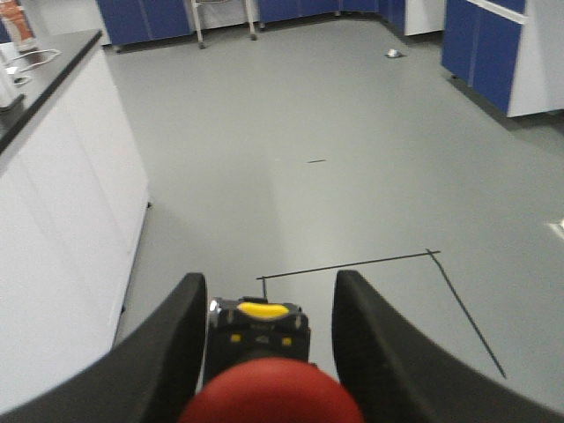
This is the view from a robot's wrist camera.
Check whether the spot at (146, 115) lies at a greater depth than the spot at (367, 389). Return a boolean.
Answer: true
Please report the distance between the lens and the spot at (208, 225). No need to be exact.
Answer: ~185cm
As seen in the photo, which lies farther from the camera: the spot at (95, 146) or the spot at (313, 100)?
Answer: the spot at (313, 100)
